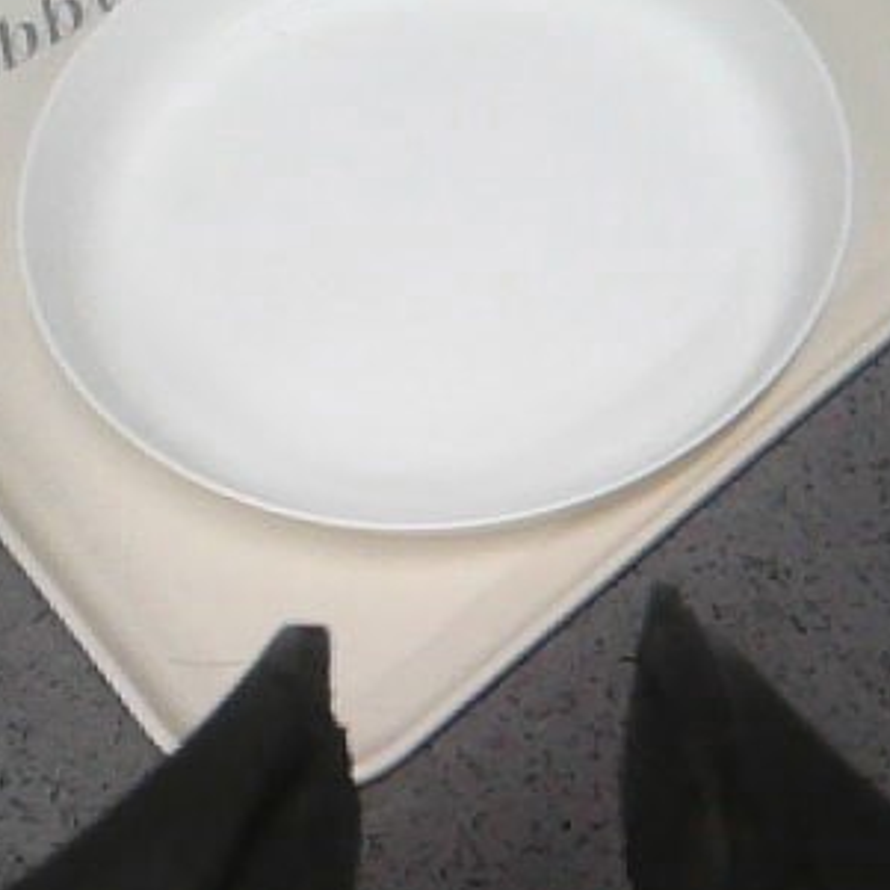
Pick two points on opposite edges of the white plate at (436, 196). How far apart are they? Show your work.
Actual span: about 18.3 cm
Edges: (22, 204), (850, 204)
Apparent span = 850 - 22 = 828 px
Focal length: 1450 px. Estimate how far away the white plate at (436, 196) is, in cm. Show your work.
Distance = focal length * actual span / apparent span = 1450 * 18.3 / 828 = 32.0 cm
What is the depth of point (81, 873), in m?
0.080
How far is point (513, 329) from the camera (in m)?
0.320
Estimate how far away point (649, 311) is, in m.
0.320
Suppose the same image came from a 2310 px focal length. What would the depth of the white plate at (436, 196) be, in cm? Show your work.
Distance = focal length * actual span / apparent span = 2310 * 18.3 / 828 = 51.1 cm
